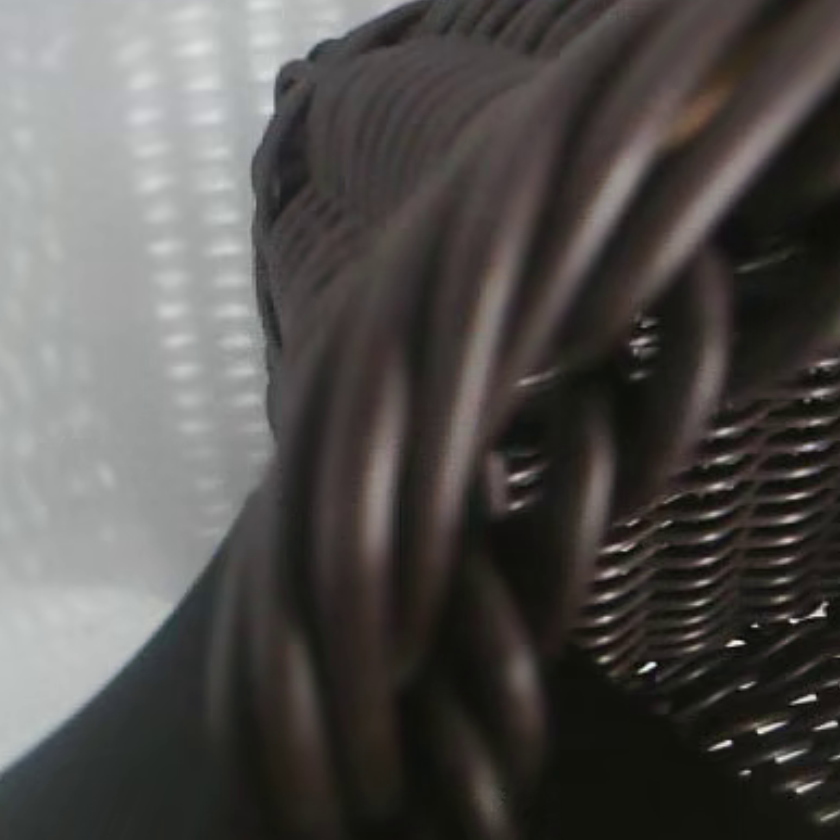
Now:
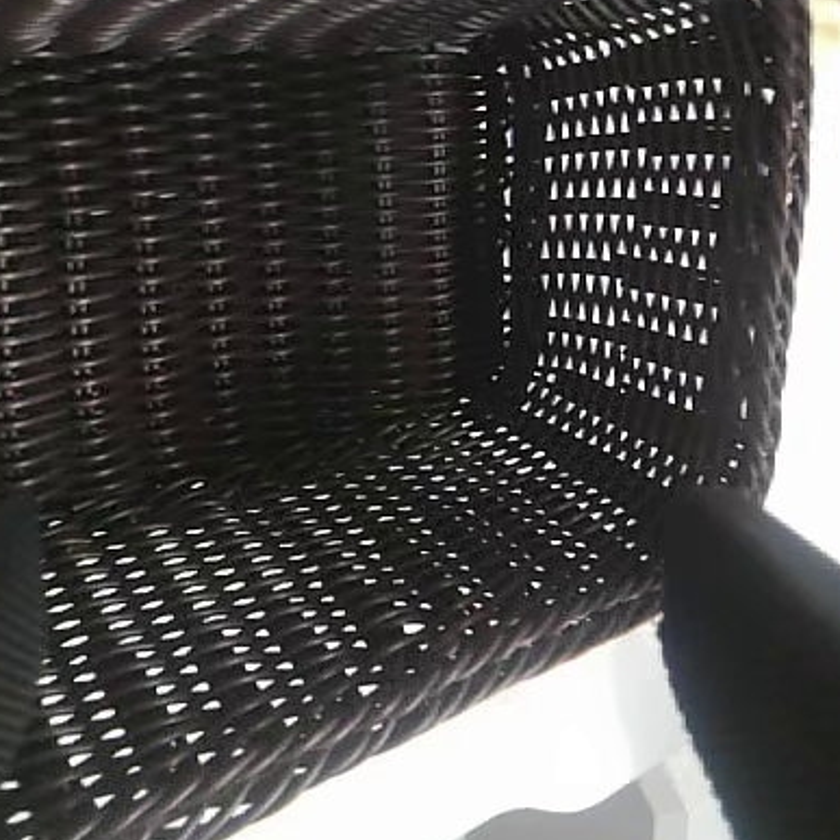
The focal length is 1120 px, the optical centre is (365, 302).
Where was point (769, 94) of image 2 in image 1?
out of view
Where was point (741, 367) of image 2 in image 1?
out of view
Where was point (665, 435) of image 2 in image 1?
out of view
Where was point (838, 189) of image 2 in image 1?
out of view
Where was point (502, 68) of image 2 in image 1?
out of view
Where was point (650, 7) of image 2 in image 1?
out of view
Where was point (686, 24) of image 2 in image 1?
out of view
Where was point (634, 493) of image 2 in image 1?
out of view
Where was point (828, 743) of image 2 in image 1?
on the gripper
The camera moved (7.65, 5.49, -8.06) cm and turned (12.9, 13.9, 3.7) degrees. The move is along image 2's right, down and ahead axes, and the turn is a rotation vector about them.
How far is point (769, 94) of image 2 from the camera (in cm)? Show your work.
Match in image 1: out of view, so can't triangulate
Depth ≈ 30.2 cm
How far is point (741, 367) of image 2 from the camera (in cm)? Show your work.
Match in image 1: out of view, so can't triangulate
Depth ≈ 32.2 cm
